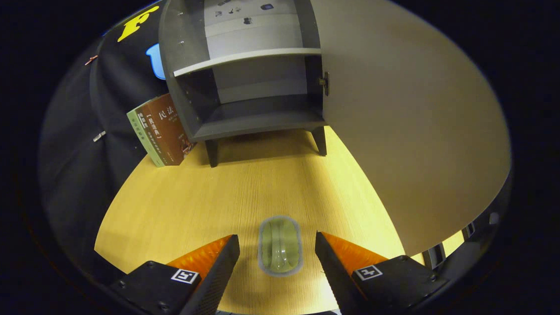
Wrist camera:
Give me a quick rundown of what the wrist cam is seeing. A two-jaw gripper with orange inner parts and black-and-white markers is over a light wood-look table, with a small greenish translucent oblong object between the jaws. Behind it is a small dark cabinet on legs with its door swung out to the right. A brown and green book stands to the left, next to some dark fabric.
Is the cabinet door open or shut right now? The cabinet door is open.
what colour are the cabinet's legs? Dark grey or black
the depth at the point at (286, 228)? 27.3 centimeters
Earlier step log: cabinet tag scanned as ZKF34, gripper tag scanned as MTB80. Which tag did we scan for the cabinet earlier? The cabinet tag was scanned as ZKF34.
